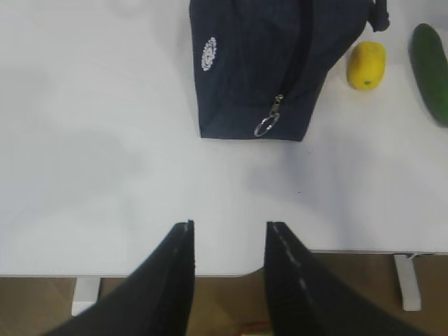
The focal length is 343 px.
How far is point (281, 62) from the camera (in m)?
0.32
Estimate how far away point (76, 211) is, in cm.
38.4
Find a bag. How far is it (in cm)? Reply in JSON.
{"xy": [259, 63], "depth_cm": 31.6}
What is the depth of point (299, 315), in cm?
7.6
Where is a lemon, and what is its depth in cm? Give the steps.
Pixel: (367, 64)
Opposite edges: (366, 40), (366, 89)
Apparent size = 89 − 40 = 49 px
Physical size ≈ 6.6 cm
Distance from the camera = focal length × physical size ÷ apparent size = 343 × 6.6 ÷ 49 = 46.2 cm
